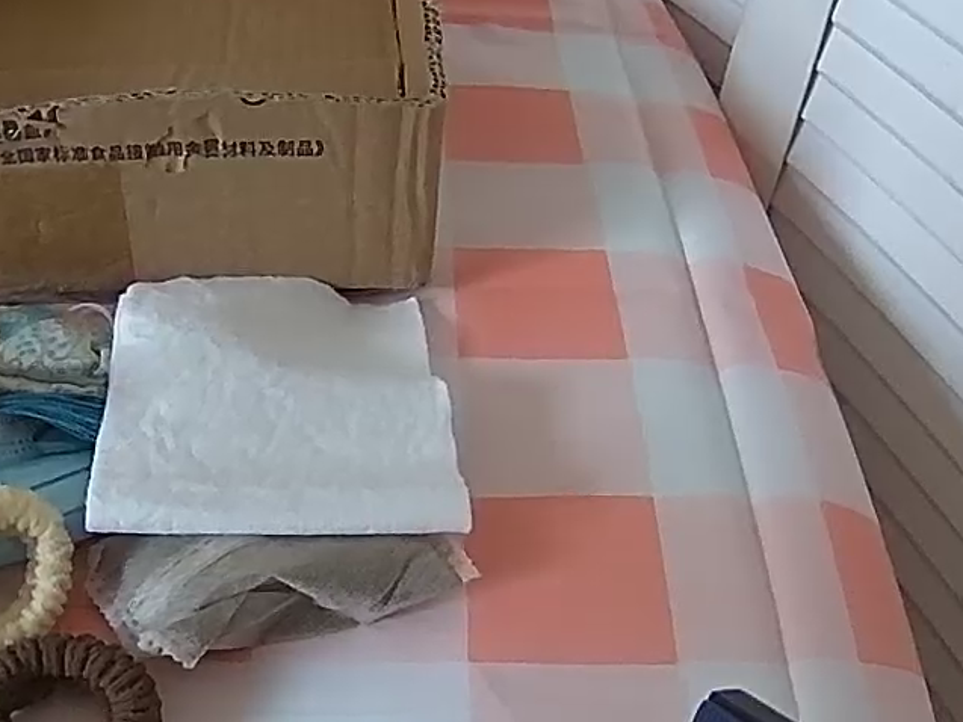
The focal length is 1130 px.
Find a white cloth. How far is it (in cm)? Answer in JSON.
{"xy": [265, 401], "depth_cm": 31.0}
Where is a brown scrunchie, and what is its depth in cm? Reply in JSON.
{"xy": [30, 666], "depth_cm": 26.7}
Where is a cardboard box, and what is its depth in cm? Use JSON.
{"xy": [189, 5], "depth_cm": 49.7}
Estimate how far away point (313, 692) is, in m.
0.278
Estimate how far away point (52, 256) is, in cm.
35.7
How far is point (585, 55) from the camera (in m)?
0.494
